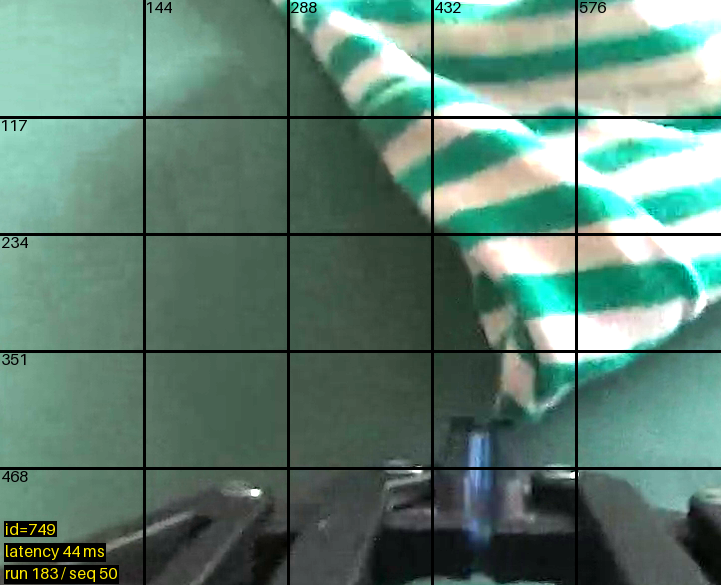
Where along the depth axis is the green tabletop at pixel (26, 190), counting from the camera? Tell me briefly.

0.23 metres from the camera.

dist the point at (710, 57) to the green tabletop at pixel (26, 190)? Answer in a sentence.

The distance is about 0.21 metres.

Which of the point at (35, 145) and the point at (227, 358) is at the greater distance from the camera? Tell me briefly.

the point at (35, 145)

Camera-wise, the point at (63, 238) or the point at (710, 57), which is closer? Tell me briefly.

The point at (710, 57).

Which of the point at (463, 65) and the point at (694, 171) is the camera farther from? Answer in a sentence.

The point at (463, 65) lies farther out.

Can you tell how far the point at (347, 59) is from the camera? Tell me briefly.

Roughly 0.21 metres from the viewpoint.

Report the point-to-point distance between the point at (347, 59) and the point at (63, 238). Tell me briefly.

Approximately 0.10 metres.

